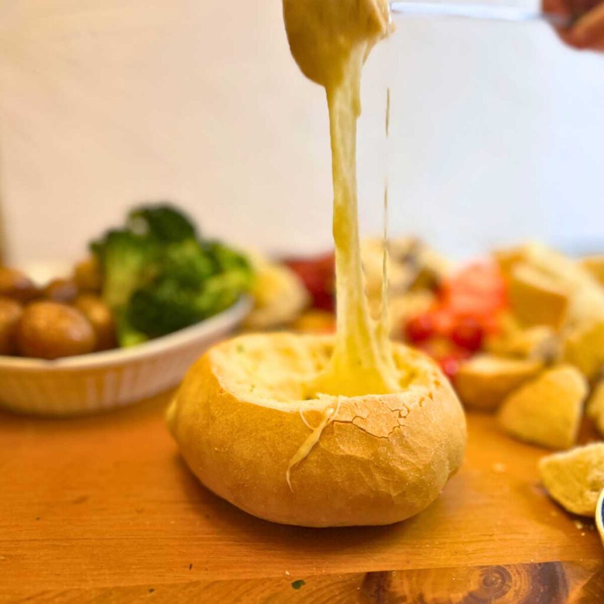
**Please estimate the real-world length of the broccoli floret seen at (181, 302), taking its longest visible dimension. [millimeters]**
Approximately 87 mm.

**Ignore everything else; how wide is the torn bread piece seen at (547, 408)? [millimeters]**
Approximately 60 mm.

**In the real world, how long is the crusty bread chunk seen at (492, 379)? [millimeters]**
Approximately 62 mm.

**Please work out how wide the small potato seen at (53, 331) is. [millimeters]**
Approximately 50 mm.

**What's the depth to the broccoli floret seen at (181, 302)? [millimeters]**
Approximately 622 mm.

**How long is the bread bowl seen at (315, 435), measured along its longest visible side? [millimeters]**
Approximately 156 mm.

